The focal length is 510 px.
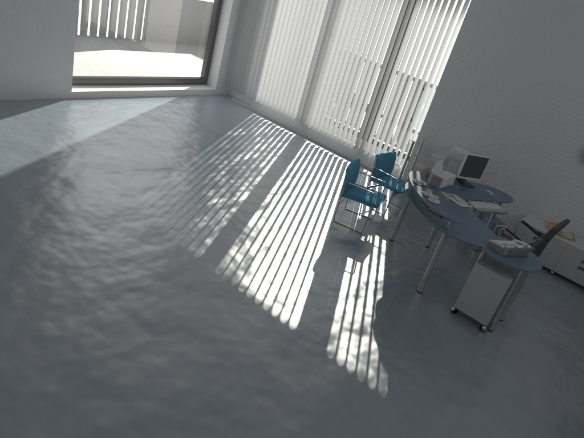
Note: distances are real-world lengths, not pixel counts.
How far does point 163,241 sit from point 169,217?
1.60 feet

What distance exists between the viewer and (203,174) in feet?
21.1

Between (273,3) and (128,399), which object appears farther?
(273,3)

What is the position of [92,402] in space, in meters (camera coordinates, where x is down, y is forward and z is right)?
(1.12, 3.08, -1.22)

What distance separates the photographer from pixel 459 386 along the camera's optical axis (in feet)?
13.5

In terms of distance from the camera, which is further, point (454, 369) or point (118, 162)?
point (118, 162)

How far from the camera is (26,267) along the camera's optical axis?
4001 mm

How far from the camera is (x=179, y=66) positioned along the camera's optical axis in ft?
30.7

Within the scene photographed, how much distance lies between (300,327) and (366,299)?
93cm

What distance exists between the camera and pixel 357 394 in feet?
12.2

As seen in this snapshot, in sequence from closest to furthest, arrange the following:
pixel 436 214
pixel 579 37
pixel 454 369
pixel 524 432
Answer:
pixel 524 432 < pixel 454 369 < pixel 436 214 < pixel 579 37

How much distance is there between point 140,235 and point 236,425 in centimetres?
227

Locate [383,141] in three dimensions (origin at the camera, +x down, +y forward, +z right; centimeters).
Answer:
(-127, 830, 150)

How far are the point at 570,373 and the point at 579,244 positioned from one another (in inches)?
90.5

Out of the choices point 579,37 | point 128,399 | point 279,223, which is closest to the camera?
point 128,399

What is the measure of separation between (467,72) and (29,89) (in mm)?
6149

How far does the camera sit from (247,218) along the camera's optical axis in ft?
18.7

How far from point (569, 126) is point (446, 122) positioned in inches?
63.4

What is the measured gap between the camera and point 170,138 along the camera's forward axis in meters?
7.25

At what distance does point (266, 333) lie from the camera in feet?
13.3

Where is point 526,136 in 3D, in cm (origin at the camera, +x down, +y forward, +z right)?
(-112, 681, 316)

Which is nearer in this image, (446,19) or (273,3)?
(446,19)

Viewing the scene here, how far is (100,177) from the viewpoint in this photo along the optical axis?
5.65 m
